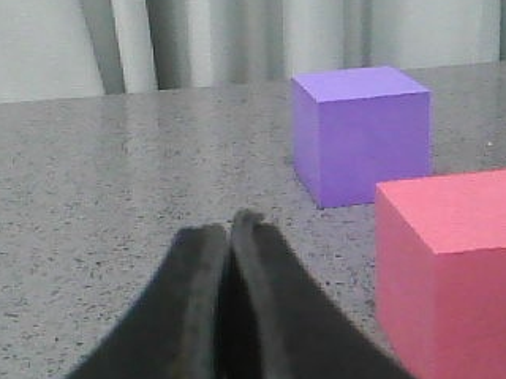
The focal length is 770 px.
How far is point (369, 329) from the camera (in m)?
0.30
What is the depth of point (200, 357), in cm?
8.0
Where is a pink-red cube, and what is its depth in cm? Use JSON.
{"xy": [495, 285], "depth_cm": 24.1}
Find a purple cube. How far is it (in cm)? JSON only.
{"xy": [361, 119], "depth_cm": 40.0}
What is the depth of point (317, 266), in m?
0.35
